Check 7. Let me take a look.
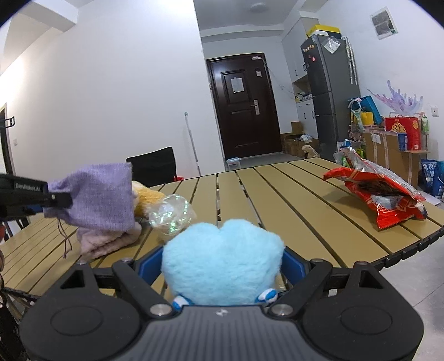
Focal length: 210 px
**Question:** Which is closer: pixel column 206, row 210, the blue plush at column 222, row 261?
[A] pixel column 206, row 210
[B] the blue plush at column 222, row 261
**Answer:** [B] the blue plush at column 222, row 261

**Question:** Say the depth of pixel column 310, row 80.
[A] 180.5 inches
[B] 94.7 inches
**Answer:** [B] 94.7 inches

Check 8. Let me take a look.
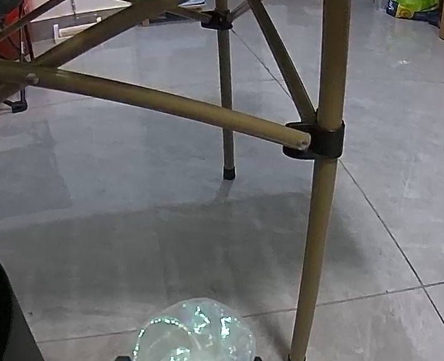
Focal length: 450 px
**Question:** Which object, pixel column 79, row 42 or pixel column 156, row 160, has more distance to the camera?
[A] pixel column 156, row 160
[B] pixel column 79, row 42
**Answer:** [A] pixel column 156, row 160

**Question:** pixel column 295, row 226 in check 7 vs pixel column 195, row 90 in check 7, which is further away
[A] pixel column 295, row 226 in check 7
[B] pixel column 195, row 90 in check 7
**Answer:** [B] pixel column 195, row 90 in check 7

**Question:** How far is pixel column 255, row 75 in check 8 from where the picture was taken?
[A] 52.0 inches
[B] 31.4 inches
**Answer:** [A] 52.0 inches

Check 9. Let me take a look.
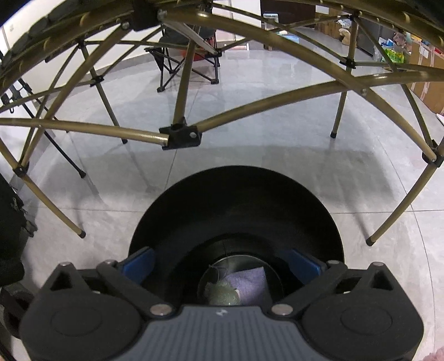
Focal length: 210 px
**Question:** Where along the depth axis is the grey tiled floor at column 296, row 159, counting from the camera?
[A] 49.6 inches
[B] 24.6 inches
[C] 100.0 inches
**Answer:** [B] 24.6 inches

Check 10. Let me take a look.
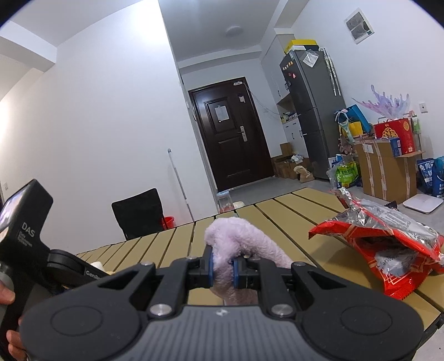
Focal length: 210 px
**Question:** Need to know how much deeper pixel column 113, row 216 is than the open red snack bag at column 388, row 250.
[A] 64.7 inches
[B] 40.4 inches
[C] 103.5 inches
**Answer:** [A] 64.7 inches

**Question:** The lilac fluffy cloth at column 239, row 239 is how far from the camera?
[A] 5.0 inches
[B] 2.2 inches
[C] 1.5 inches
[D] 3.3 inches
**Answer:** [A] 5.0 inches

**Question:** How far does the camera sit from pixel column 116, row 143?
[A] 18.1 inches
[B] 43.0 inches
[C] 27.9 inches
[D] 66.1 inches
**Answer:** [D] 66.1 inches

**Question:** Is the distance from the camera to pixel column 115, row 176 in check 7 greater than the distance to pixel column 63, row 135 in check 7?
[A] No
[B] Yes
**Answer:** [A] No

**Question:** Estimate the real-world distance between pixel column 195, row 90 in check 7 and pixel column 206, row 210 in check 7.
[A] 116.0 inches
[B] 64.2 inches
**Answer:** [B] 64.2 inches

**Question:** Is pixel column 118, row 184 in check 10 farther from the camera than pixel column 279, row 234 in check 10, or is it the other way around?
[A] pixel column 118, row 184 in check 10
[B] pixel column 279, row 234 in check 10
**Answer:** [A] pixel column 118, row 184 in check 10

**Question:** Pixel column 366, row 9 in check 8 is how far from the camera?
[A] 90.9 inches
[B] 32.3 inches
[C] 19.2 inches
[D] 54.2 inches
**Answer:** [A] 90.9 inches

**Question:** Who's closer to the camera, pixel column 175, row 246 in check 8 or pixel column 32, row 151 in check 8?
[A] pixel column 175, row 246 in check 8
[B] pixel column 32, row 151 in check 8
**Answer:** [A] pixel column 175, row 246 in check 8

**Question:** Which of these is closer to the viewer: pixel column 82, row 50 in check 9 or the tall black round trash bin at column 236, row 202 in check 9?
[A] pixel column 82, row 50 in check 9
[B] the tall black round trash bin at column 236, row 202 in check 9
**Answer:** [B] the tall black round trash bin at column 236, row 202 in check 9

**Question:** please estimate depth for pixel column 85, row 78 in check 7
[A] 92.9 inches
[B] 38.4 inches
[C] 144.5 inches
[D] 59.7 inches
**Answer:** [D] 59.7 inches

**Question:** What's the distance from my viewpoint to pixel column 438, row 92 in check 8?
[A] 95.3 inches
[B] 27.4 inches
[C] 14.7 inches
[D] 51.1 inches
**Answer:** [D] 51.1 inches

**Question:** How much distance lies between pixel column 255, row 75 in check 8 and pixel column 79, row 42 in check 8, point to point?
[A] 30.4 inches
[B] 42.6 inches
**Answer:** [B] 42.6 inches

